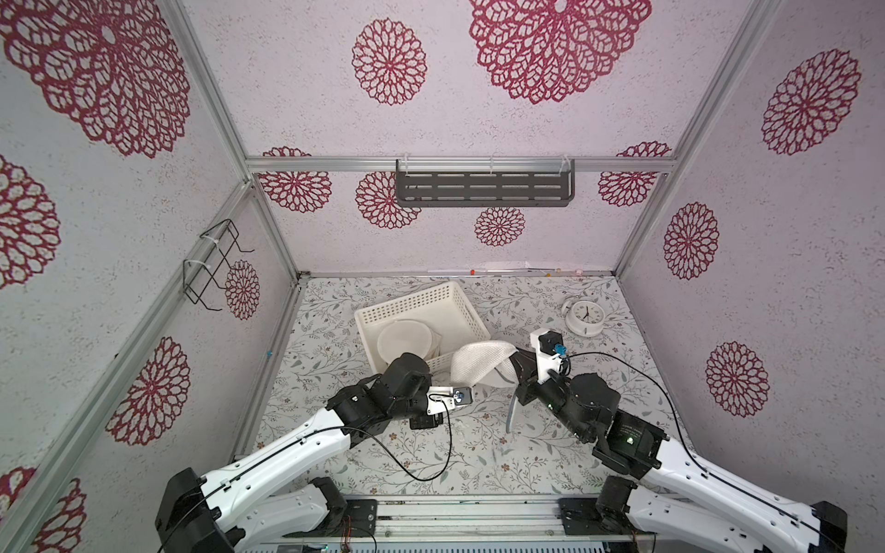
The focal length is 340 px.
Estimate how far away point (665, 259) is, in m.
1.04
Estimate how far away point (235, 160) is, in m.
0.91
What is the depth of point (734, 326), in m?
0.80
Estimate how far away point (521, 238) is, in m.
1.20
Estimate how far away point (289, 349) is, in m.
1.04
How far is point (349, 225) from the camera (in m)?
1.13
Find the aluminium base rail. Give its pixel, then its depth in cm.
(523, 515), 77.3 cm
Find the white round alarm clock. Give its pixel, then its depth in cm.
(585, 318), 105.6 cm
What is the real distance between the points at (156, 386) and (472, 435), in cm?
69.6
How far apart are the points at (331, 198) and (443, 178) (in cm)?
35.7
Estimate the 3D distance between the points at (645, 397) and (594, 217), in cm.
57.5
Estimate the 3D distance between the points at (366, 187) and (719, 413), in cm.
111.3
